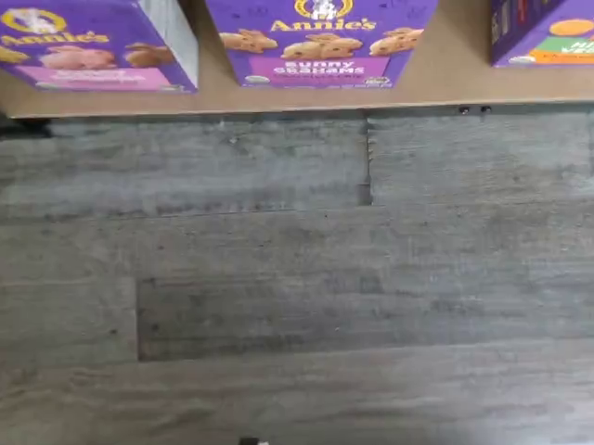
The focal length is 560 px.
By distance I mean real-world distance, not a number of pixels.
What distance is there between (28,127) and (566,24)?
47.2 centimetres

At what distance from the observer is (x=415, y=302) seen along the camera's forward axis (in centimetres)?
56.4

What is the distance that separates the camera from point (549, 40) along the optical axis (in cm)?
42.9

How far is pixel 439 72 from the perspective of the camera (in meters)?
0.501

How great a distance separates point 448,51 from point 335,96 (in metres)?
0.108

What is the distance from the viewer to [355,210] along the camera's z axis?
0.569 meters

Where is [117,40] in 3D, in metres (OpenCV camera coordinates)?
(-0.121, -0.124, 0.364)

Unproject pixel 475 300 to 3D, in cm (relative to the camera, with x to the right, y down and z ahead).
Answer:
(17.2, 6.9, 56.4)

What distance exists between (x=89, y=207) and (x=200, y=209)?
11.2cm

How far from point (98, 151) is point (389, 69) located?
30.7cm

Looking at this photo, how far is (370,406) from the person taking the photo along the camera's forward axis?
22.01 inches

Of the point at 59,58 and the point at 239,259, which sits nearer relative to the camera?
the point at 59,58

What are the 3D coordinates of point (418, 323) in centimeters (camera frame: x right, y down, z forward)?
(11.4, 9.1, 56.3)

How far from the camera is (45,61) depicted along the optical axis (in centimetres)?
40.0

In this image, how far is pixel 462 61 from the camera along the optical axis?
0.501 m

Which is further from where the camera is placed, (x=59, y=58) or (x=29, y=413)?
(x=29, y=413)

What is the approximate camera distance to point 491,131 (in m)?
0.574

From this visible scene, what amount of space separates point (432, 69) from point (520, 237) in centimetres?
19.4

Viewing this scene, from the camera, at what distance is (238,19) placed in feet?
1.155

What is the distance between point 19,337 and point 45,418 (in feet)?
0.275
